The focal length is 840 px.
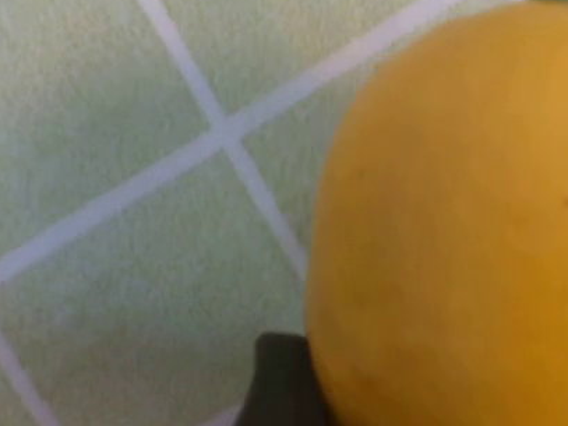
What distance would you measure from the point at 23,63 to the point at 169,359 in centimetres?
5.4

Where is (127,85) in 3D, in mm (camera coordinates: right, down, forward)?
(-25, -20, 133)

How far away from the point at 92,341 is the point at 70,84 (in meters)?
0.042

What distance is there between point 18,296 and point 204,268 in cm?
3.1

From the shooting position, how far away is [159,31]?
0.133 metres

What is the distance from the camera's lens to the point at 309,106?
13.4 cm

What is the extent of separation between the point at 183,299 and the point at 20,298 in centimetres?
2.7

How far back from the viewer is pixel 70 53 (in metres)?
0.132

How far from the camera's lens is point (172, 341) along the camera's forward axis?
0.453 ft

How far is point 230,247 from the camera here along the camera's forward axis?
0.136 m

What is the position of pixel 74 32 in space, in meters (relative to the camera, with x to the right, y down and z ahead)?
(-0.033, -0.029, 0.132)

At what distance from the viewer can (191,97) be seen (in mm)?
134

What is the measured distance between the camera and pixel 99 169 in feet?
0.442

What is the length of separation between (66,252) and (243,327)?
0.104ft

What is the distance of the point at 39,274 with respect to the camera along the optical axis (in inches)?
5.38

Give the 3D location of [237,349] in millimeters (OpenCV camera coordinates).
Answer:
(-8, 23, 138)

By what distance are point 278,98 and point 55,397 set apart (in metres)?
0.062

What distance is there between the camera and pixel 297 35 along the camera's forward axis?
0.437 ft
